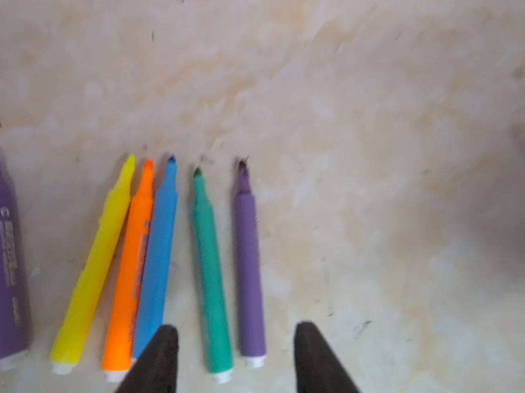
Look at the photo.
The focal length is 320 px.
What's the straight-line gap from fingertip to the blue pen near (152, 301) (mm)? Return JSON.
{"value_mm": 108}
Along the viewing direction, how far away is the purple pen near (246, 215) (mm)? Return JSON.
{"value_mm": 214}
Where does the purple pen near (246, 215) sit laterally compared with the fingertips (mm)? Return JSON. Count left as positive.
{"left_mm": -8}
